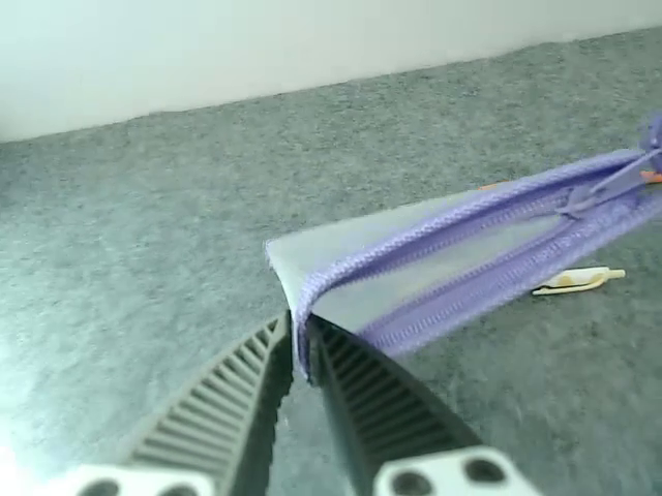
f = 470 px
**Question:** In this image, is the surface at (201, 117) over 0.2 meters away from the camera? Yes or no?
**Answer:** Yes

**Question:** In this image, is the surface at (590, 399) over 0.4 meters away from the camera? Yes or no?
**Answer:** No

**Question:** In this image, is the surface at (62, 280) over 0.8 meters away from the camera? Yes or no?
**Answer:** No

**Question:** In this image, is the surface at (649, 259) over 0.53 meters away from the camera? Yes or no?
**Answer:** No

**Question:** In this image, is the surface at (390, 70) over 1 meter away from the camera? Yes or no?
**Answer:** No

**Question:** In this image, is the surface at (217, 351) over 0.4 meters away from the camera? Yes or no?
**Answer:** No

